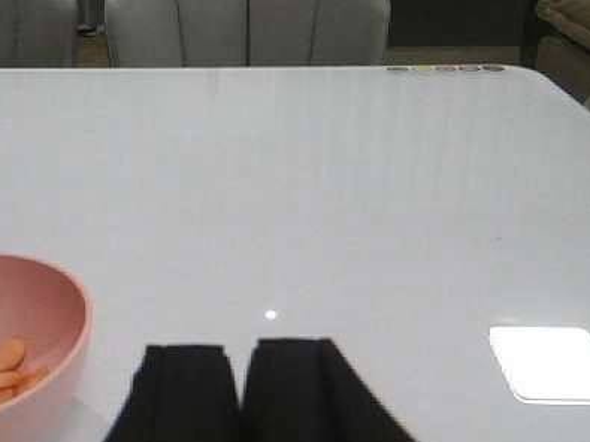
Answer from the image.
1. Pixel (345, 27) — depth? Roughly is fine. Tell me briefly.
Depth: 1162 mm.
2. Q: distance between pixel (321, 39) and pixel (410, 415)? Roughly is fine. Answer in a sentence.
It's about 920 mm.
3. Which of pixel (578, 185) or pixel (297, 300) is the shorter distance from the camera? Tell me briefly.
Pixel (297, 300).
